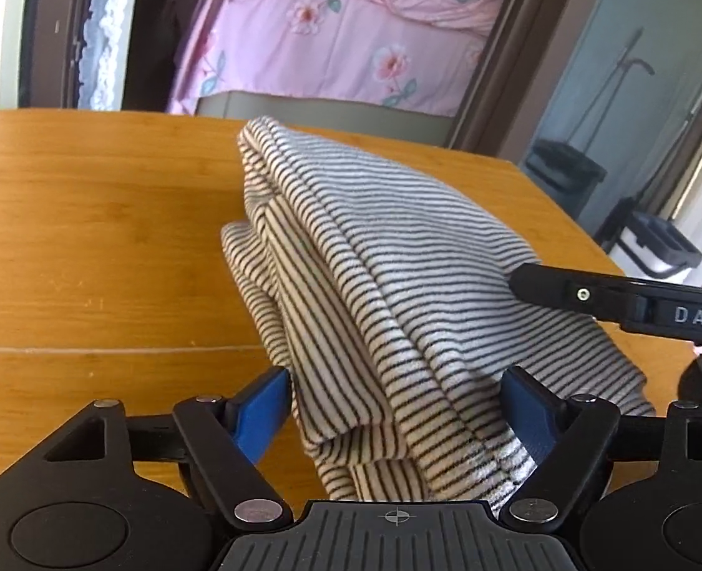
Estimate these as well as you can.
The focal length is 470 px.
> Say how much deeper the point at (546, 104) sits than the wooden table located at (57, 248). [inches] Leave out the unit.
22.9
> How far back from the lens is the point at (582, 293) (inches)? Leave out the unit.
6.7
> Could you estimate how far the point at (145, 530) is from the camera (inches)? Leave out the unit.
2.2
